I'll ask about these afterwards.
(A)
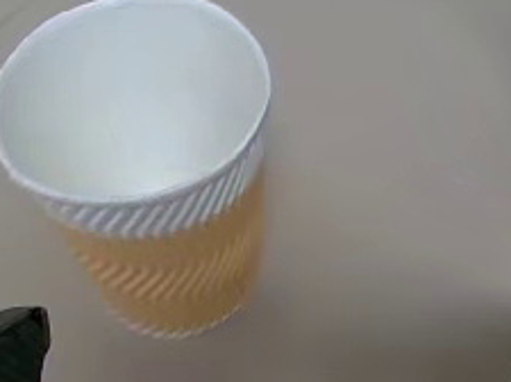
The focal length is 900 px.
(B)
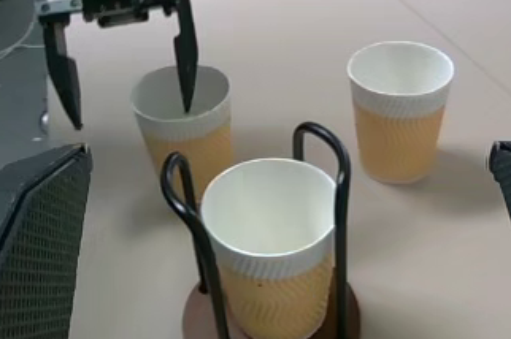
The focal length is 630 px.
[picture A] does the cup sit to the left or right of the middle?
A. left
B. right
A
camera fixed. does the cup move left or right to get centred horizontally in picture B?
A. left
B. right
A
